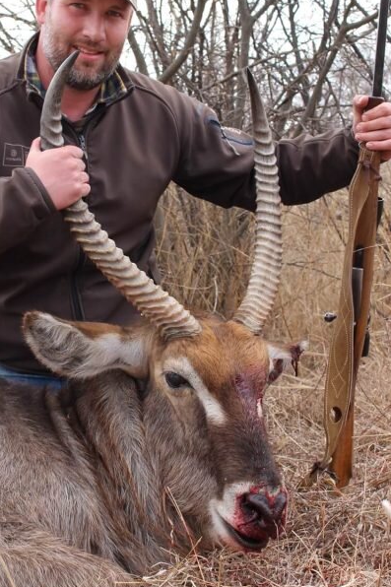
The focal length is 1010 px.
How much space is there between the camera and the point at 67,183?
12.3 feet

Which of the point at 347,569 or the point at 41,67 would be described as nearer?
the point at 347,569

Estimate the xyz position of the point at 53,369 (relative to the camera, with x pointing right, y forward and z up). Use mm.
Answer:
(-546, 3873, -294)

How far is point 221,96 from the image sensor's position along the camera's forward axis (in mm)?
6481

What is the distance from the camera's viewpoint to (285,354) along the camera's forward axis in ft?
13.7

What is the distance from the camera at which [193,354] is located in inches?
146

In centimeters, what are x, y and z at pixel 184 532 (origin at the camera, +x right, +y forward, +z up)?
(-4, 383, -90)

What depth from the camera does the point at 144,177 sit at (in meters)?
4.76

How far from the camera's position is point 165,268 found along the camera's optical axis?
6.32 m

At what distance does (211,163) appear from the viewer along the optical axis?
5024 millimetres

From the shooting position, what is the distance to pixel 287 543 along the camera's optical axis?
13.4 ft

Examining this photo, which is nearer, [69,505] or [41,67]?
[69,505]

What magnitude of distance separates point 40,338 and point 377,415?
84.3 inches

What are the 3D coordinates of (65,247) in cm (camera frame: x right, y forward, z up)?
(-59, 456, 21)

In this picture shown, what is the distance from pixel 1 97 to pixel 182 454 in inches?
73.8

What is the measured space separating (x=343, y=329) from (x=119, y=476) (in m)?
1.23

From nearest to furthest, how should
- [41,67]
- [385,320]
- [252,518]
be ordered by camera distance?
1. [252,518]
2. [41,67]
3. [385,320]

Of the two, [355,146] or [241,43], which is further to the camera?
[241,43]

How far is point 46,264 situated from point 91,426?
905 mm

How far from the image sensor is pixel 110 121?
4733 millimetres

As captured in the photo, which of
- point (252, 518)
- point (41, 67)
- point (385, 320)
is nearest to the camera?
point (252, 518)

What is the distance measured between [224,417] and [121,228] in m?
1.45

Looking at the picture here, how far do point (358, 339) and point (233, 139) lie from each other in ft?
4.04
